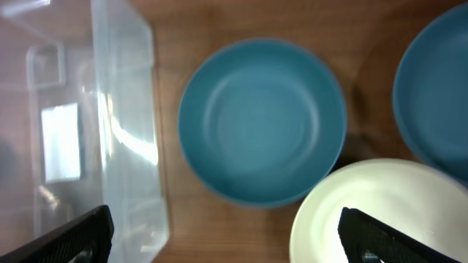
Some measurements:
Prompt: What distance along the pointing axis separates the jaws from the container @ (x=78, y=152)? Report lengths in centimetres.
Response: 26.3 centimeters

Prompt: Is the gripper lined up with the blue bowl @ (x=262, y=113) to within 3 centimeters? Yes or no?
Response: no

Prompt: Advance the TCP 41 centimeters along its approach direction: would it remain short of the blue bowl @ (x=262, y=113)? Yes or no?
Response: no

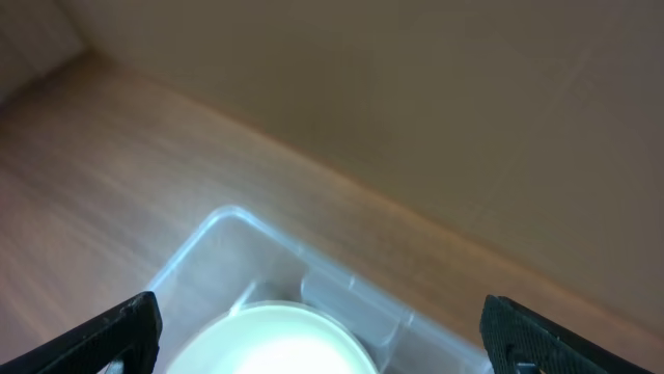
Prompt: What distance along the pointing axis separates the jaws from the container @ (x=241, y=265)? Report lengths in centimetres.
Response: 26.2 centimeters

